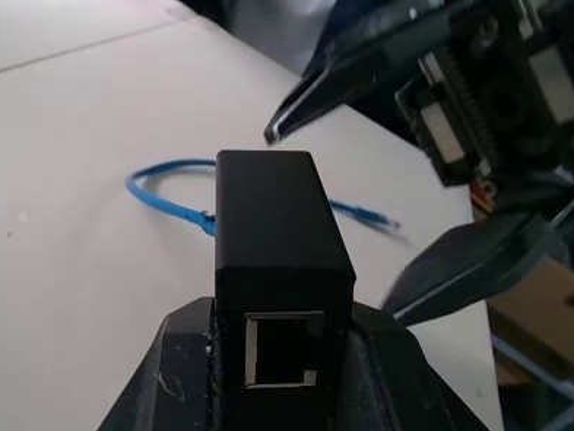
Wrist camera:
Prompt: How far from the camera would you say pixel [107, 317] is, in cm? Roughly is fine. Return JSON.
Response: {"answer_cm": 25}

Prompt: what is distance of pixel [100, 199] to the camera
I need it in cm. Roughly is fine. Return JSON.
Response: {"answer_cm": 32}

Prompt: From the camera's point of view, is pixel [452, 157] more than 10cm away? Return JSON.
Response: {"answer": true}

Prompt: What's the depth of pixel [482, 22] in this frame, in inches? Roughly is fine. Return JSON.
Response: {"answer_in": 6}

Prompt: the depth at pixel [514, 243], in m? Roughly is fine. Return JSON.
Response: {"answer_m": 0.16}

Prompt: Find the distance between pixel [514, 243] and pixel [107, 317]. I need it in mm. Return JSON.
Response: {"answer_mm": 172}

